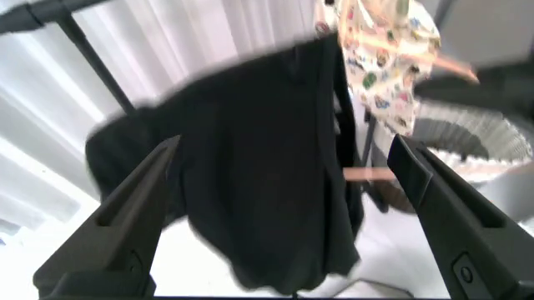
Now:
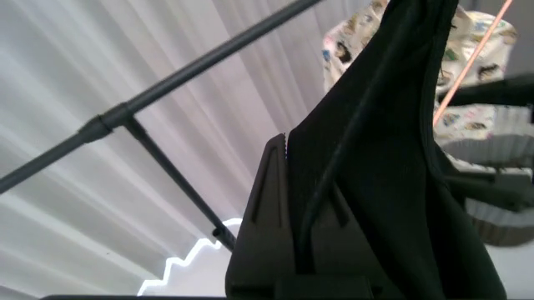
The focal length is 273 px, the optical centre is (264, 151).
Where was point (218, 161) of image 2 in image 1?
[172, 89]
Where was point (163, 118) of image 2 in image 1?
[116, 33]
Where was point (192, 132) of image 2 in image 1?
[147, 51]
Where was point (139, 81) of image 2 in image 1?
out of view
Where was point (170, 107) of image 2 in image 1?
[125, 18]
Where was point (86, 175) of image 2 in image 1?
[18, 73]
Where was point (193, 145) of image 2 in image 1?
[148, 66]
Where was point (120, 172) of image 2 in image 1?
[61, 79]
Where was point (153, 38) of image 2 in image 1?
out of view
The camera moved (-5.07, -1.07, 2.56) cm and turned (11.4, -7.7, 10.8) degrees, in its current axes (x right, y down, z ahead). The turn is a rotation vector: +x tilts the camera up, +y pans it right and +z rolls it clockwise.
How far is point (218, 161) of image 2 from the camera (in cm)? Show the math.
Match in image 1: (172, 89)
Lens distortion: small
Corrected for the turn = (172, 89) rotated by (-11.4, 7.7, -10.8) degrees = (208, 159)
Shift in x = 208 - 218 = -10 px
Pixels from centre = 208 - 264 = -56 px
Depth = (focal length * move right - pixels from centre * move ahead) / shift = (273 * (-5.07) - (-56) * 2.56) / (-10) = (-1384.11 - (-143.36)) / (-10) = -1240.75 / (-10) = 124.1 cm
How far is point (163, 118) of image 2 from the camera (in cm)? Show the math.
Match in image 1: (116, 33)
Lens distortion: small
Corrected for the turn = (116, 33) rotated by (-11.4, 7.7, -10.8) degrees = (154, 121)
Shift in x = 154 - 163 = -9 px, too small to triangulate
Depth by eye: about 101.6 cm
